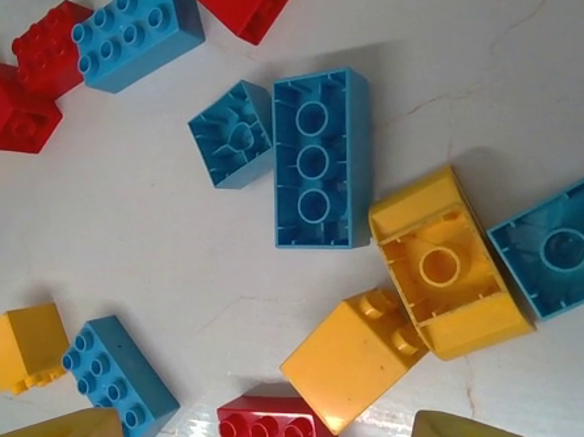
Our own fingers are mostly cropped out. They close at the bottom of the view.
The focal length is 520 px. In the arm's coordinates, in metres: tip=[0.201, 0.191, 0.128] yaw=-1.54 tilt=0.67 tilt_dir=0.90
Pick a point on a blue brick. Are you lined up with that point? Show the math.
Blue brick: at (570, 251)
Spot straight below the gripper: (407, 341)
Error right in the image ≈ 0.045 m
Error up in the image ≈ 0.031 m
Image right, in the arm's axes = (cos(yaw), sin(yaw)) = (cos(-1.54), sin(-1.54)) = (0.031, -1.000)
Image up, in the arm's axes = (-sin(yaw), cos(yaw)) = (1.000, 0.031)
Move = error right · image right + error up · image up = 0.045 · (0.031, -1.000) + 0.031 · (1.000, 0.031) = (0.032, -0.044) m
New position = tip + move = (0.201, 0.191) + (0.032, -0.044) = (0.233, 0.147) m
Length of the move = √(0.032² + (-0.044)²) = 0.054 m
Lined up (within 0.02 m)? 0.054 ≥ 0.02, so no
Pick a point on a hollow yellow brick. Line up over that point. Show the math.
Hollow yellow brick: at (365, 345)
Spot straight below the gripper: (407, 341)
Error right in the image ≈ -0.013 m
Error up in the image ≈ -0.003 m
Image right, in the arm's axes = (cos(yaw), sin(yaw)) = (cos(-1.54), sin(-1.54)) = (0.031, -1.000)
Image up, in the arm's axes = (-sin(yaw), cos(yaw)) = (1.000, 0.031)
Move = error right · image right + error up · image up = -0.013 · (0.031, -1.000) + (-0.003) · (1.000, 0.031) = (-0.003, 0.013) m
New position = tip + move = (0.201, 0.191) + (-0.003, 0.013) = (0.198, 0.204) m
Length of the move = √((-0.003)² + 0.013²) = 0.013 m
Lined up to begin with (within 0.02 m)? 0.013 < 0.02, so yes
